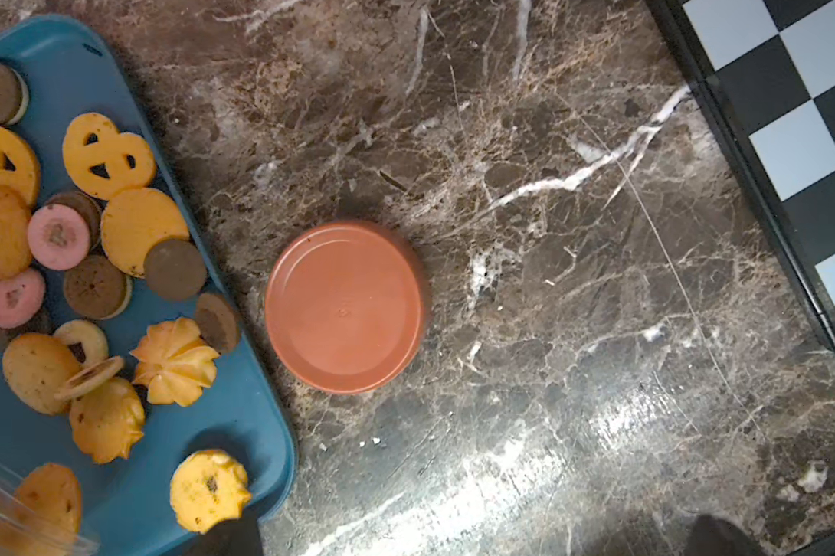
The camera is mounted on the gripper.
The width of the lid at <346, 287> is 81 millimeters.
From the lens, the lid at <346, 287> is about 254 millimeters away.
